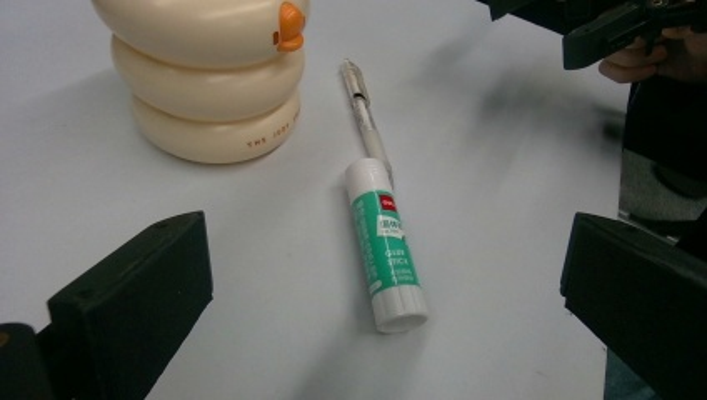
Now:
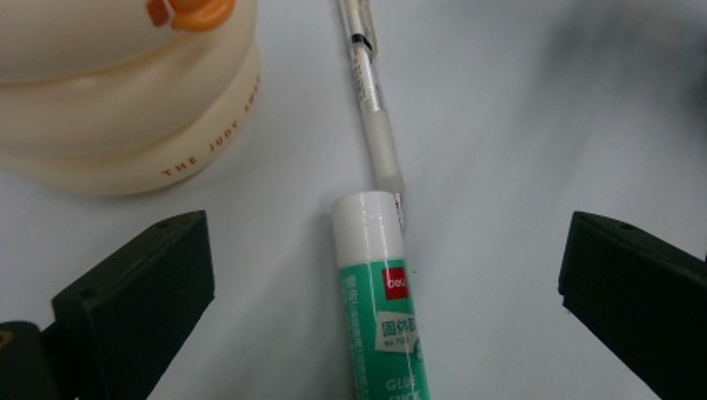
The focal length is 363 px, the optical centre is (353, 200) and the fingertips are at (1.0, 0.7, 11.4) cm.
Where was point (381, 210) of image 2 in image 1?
[375, 166]
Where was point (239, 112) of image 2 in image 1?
[290, 119]
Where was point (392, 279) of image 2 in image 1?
[386, 200]
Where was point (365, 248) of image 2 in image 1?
[367, 184]
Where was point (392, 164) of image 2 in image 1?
[382, 156]
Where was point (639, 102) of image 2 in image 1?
[551, 139]
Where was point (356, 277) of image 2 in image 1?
[362, 200]
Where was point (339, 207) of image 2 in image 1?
[348, 172]
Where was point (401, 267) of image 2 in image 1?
[390, 197]
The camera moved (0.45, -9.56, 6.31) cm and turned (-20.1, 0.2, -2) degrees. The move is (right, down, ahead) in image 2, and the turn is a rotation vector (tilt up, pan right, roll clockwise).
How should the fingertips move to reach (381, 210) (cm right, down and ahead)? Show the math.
Same point in image 1: (375, 166)
Lens distortion: small
Without the rotation = (375, 166) rotated by (20.1, -0.2, 2) degrees = (380, 28)
Disparity in y = 28 − 210 = -182 px
Pixels from centre = 28 − 200 = -172 px
Depth = (focal length × move down − pixels from centre × move ahead) ÷ disparity = (363 × (-9.56) − (-172) × 6.31) ÷ (-182) = (-3470.28 − (-1085.32)) ÷ (-182) = -2384.96 ÷ (-182) = 13.1 cm
Right of the camera = (x − centre x) × depth ÷ focal length = (381 − 353) × 13.1 ÷ 363 = 1.0 cm
Down from the camera = (y − centre y) × depth ÷ focal length = (210 − 200) × 13.1 ÷ 363 = 0.4 cm
Offset = (right, down, depth) − fingertips = (1.0, 0.4, 13.1) − (1.0, 0.7, 11.4) = (0.0, -0.3, 1.7) cm
Would closing now pinch that exact spot? no
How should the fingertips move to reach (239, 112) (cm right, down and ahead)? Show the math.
Same point in image 1: (290, 119)
Lens distortion: small
Without the rotation = (290, 119) rotated by (20.1, -0.2, 2) degrees = (284, -36)
Disparity in y = -36 − 112 = -148 px
Pixels from centre = -36 − 200 = -236 px
Depth = (focal length × move down − pixels from centre × move ahead) ÷ disparity = (363 × (-9.56) − (-236) × 6.31) ÷ (-148) = (-3470.28 − (-1489.16)) ÷ (-148) = -1981.12 ÷ (-148) = 13.4 cm
Right of the camera = (x − centre x) × depth ÷ focal length = (239 − 353) × 13.4 ÷ 363 = -4.2 cm
Down from the camera = (y − centre y) × depth ÷ focal length = (112 − 200) × 13.4 ÷ 363 = -3.2 cm
Offset = (right, down, depth) − fingertips = (-4.2, -3.2, 13.4) − (1.0, 0.7, 11.4) = (-5.2, -3.9, 2.0) cm
Would closing now pinch that exact spot? no
